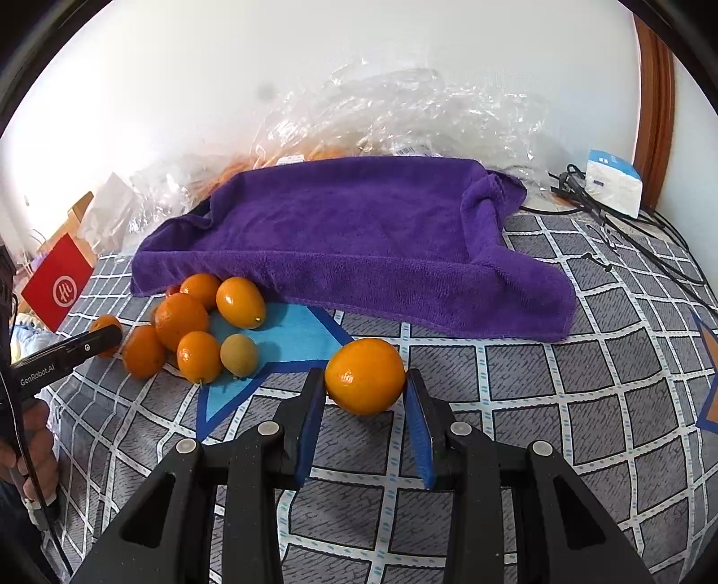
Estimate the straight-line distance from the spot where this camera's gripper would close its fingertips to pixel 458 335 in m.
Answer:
0.059

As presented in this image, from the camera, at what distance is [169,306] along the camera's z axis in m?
0.152

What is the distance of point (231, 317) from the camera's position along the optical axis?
16.6 centimetres

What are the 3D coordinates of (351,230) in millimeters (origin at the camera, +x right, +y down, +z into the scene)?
(-12, -65, 236)

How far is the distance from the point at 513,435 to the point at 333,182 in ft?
1.043

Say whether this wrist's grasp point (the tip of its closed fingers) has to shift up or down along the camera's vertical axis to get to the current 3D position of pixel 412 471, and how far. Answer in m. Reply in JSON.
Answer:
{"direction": "down", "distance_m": 0.035}

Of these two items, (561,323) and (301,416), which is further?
(561,323)

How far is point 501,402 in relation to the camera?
11.9 cm

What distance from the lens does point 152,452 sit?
0.111 metres

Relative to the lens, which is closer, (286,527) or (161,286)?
(286,527)

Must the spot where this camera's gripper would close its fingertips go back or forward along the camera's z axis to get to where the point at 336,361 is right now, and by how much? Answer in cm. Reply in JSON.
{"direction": "back", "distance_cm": 1.9}

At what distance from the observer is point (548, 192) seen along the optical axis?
0.845 ft

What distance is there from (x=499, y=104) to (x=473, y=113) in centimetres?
4.1

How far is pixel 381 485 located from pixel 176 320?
0.154 m

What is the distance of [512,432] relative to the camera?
106mm

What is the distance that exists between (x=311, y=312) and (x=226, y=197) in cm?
25.2

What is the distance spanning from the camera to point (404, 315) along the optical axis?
0.160m

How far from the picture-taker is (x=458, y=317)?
0.145 meters

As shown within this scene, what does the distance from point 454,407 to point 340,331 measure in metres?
0.080

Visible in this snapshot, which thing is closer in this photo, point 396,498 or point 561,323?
point 396,498

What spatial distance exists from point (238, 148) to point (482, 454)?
587 millimetres

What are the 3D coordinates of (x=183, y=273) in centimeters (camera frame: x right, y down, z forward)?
(-16.1, -2.8, 20.5)

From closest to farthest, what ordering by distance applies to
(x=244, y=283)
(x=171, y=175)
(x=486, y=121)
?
(x=244, y=283)
(x=486, y=121)
(x=171, y=175)

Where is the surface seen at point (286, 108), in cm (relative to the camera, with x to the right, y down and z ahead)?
(-12.3, -30.5, 33.9)

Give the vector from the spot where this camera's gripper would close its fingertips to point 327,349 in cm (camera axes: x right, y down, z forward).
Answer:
(-2.3, -1.1, 2.9)

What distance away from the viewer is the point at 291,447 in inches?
2.72

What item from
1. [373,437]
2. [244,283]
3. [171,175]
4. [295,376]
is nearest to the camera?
[373,437]
